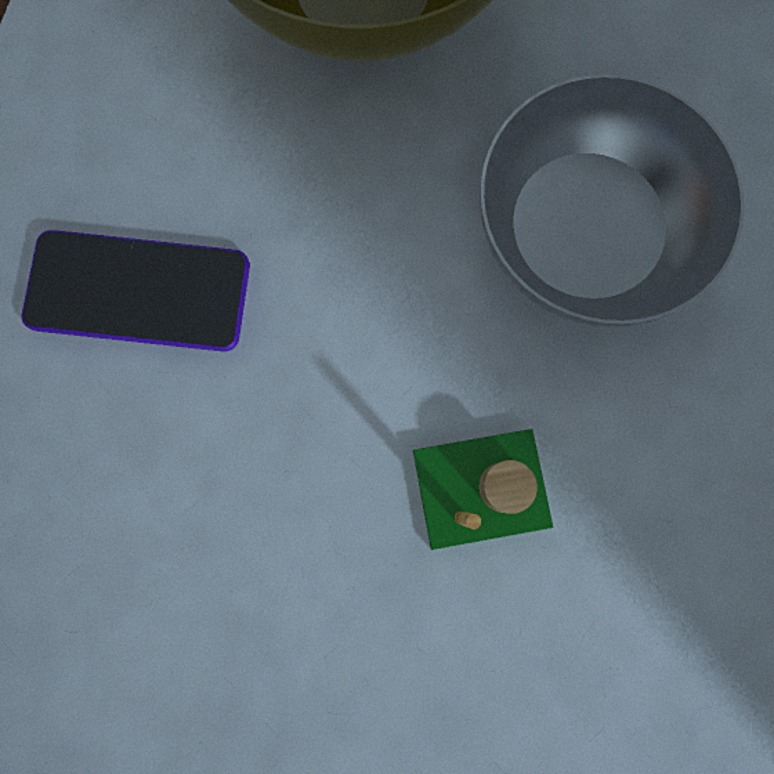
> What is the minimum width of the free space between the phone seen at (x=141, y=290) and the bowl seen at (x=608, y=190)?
6.3 inches.
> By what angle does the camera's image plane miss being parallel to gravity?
81 deg.
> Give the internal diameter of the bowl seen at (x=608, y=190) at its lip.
6.4 inches.
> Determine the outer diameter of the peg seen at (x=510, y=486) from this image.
1.3 inches.
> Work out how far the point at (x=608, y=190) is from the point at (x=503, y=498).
9.1 inches.
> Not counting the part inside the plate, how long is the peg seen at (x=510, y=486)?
0.9 inches.
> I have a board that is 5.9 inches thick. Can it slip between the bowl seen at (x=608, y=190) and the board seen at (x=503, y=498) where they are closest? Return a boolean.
False
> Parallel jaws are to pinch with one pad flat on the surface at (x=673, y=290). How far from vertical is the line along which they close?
54 deg.
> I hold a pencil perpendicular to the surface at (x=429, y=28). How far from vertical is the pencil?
82 deg.
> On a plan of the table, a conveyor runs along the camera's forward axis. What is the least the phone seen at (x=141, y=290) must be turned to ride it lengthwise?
88 deg.
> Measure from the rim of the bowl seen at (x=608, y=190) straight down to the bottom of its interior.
1.8 inches.
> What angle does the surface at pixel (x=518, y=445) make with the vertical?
90 deg.
